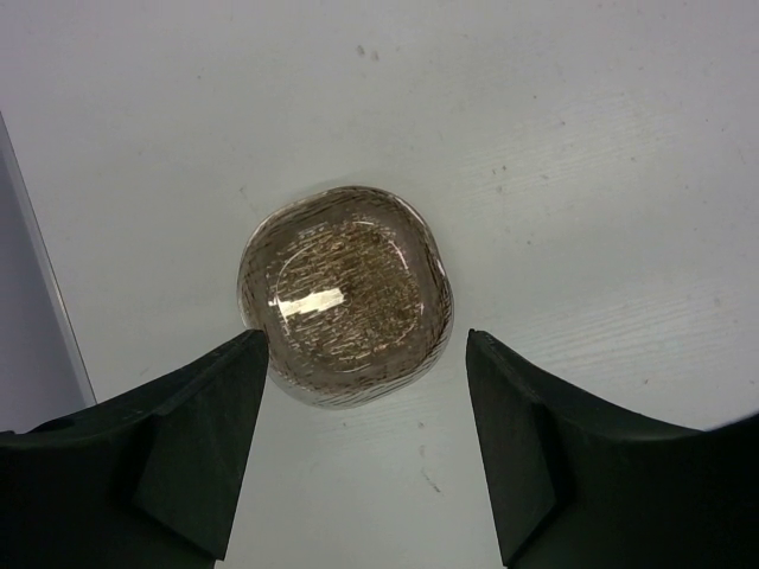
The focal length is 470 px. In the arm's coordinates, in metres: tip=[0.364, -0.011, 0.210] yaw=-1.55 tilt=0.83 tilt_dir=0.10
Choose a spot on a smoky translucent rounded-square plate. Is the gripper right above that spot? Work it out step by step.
Smoky translucent rounded-square plate: at (344, 285)
Going straight down, the gripper lands at: (399, 298)
Offset right in the picture ≈ -0.041 m
Offset up in the picture ≈ 0.010 m
Picture right, in the arm's axes = (cos(yaw), sin(yaw)) = (cos(-1.55), sin(-1.55)) = (0.021, -1.000)
Picture up, in the arm's axes = (-sin(yaw), cos(yaw)) = (1.000, 0.021)
Move = offset right × picture right + offset up × picture up = -0.041 × (0.021, -1.000) + 0.010 × (1.000, 0.021) = (0.009, 0.041) m
Goal = tip + move = (0.364, -0.011) + (0.009, 0.041) = (0.373, 0.030) m
Length of the move = √(0.009² + 0.041²) = 0.042 m
Lined up (within 0.02 m)? 0.042 ≥ 0.02, so no
